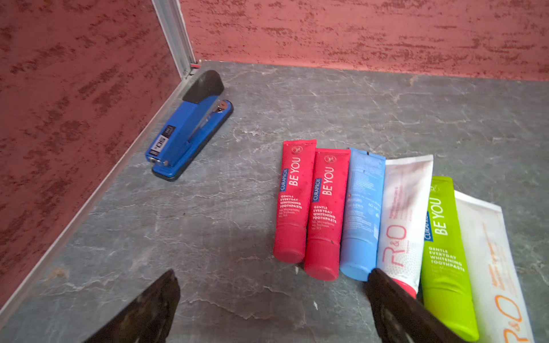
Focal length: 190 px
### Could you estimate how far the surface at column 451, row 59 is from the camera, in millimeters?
374 mm

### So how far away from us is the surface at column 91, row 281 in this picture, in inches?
6.9 in

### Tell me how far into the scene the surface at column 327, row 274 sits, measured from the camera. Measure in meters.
0.156 m

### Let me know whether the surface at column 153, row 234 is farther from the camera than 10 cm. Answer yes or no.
yes

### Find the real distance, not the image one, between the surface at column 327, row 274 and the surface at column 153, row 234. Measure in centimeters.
17.5 cm

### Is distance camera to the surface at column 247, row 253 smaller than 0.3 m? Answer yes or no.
yes

